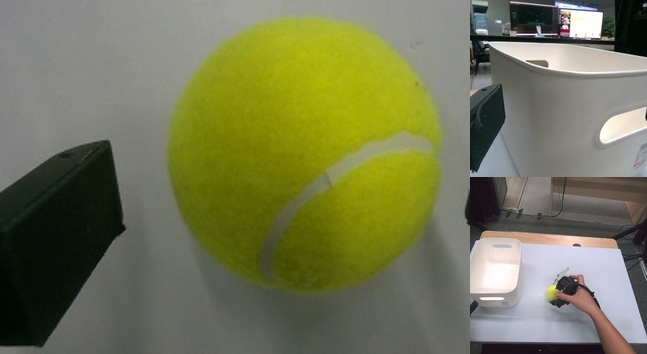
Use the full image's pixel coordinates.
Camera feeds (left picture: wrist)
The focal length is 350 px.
Q1. 9 centimeters: is the tennis ball near column 303, row 152 wider than that?
Options: No | Yes
A1. No

Q2. What's the distance to the tennis ball near column 303, row 152 from the camera position?
Options: 2.4 centimeters | 3.8 centimeters | 6.1 centimeters | 9.8 centimeters
A2. 6.1 centimeters

